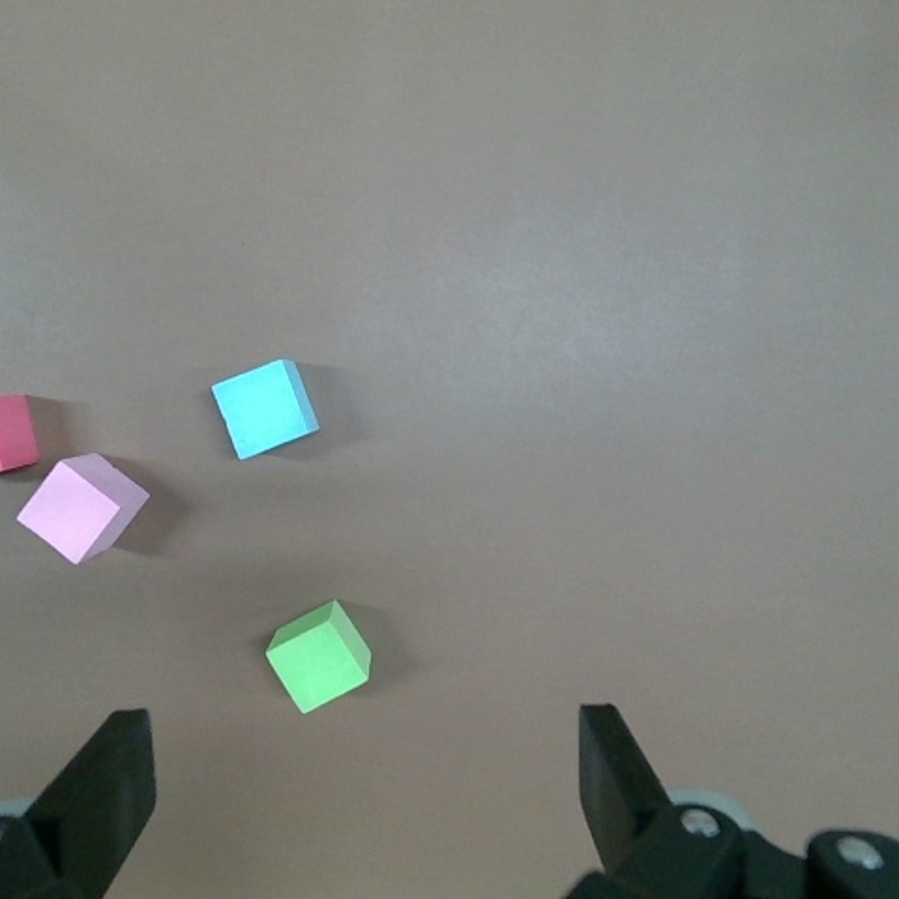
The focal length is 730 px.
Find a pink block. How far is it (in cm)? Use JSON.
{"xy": [85, 501], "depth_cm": 55.7}
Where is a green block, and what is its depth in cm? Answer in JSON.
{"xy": [319, 654], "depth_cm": 57.2}
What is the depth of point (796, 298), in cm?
60.4
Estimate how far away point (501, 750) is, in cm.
64.4
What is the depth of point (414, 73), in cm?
58.8
